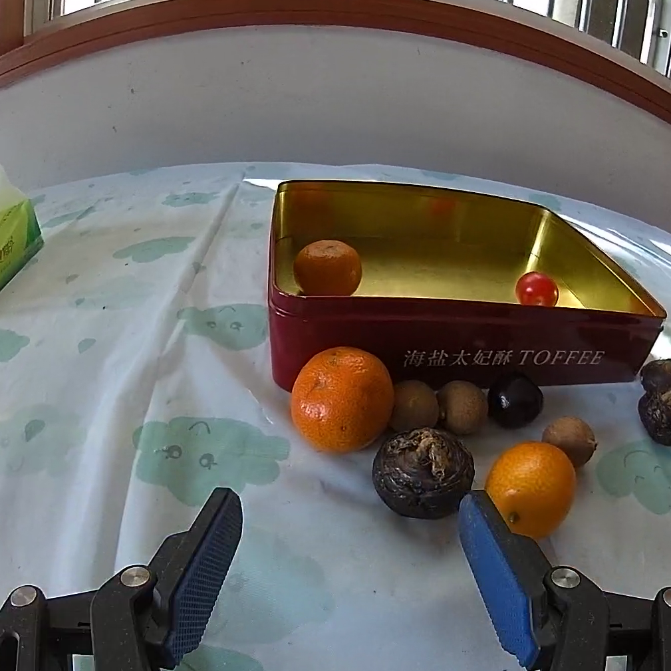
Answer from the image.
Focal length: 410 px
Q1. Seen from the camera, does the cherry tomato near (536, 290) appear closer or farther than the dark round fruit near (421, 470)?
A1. farther

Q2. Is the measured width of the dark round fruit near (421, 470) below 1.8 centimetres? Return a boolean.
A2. false

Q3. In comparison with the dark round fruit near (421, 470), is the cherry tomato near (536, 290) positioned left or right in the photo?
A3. right

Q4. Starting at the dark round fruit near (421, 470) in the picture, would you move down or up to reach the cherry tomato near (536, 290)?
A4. up

